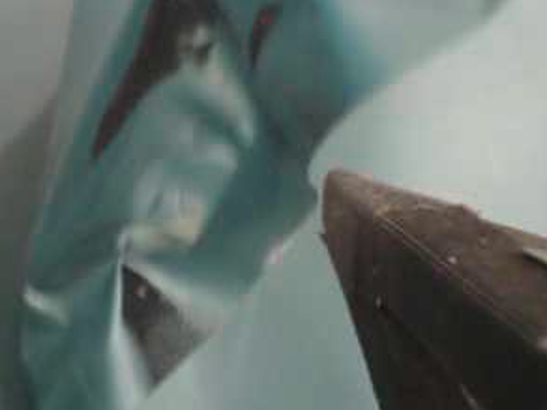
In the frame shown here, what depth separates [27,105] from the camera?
195mm

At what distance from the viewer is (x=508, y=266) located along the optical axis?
10.3 centimetres

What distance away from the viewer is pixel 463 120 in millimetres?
203

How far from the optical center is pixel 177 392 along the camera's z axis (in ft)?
0.59

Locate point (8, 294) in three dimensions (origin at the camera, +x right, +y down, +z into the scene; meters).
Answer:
(-0.042, 0.014, 0.186)

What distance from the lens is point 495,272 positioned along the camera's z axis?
10.1cm

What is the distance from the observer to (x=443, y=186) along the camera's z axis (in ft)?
0.66

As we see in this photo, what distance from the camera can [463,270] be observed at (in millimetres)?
102

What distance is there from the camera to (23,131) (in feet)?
0.64

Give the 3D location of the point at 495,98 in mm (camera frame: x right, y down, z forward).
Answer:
(38, -18, 206)

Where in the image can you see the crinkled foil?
(158, 165)
